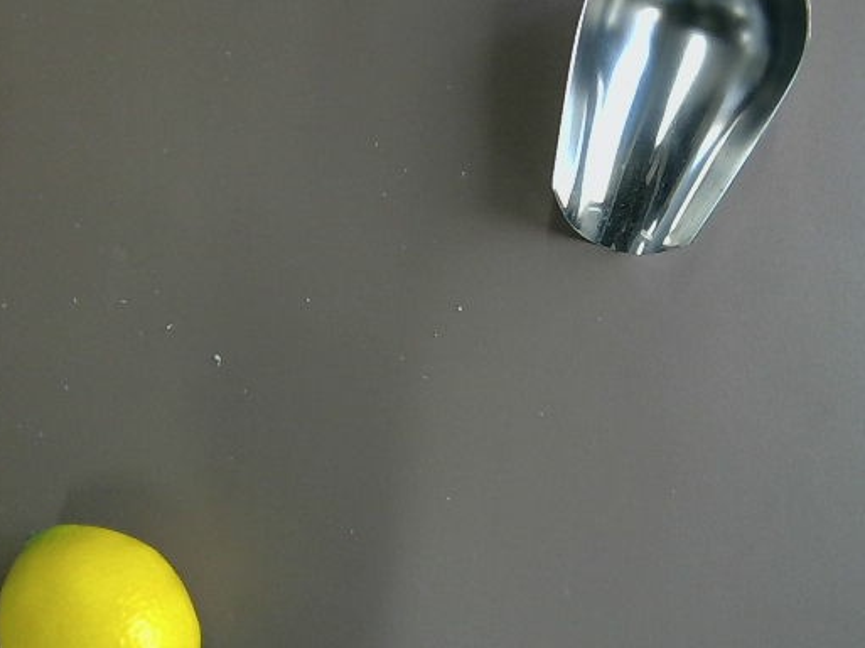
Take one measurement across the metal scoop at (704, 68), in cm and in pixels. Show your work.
Actual span ≈ 9.6 cm
Opposite edges: (575, 33), (786, 91)
Apparent span = √((786 − 575)² + (91 − 33)²) = 219 px
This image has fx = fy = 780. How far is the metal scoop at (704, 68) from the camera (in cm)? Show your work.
Distance = focal length × actual span / apparent span = 780 × 9.6 / 219 = 34.2 cm
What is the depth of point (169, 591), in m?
0.320
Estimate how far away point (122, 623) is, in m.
0.300
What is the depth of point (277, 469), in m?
0.356
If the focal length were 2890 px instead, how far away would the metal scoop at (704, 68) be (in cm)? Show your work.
Distance = focal length × actual span / apparent span = 2890 × 9.6 / 219 = 126.7 cm
